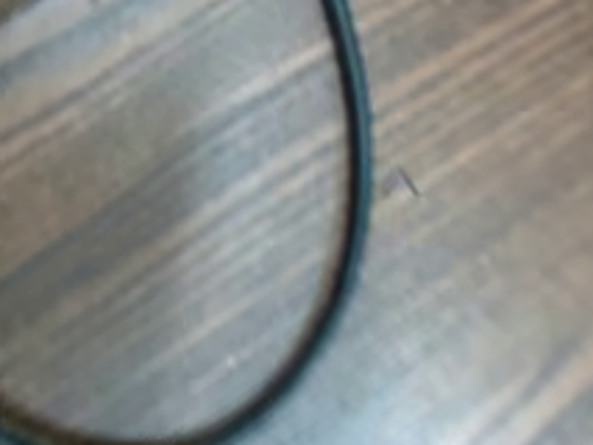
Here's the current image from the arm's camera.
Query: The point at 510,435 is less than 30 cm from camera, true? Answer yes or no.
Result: Yes
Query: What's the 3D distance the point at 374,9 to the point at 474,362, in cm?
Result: 8.5
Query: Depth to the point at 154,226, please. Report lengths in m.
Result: 0.189
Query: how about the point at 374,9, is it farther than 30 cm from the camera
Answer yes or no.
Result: No
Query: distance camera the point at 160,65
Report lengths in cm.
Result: 18.5
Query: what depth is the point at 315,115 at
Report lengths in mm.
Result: 195
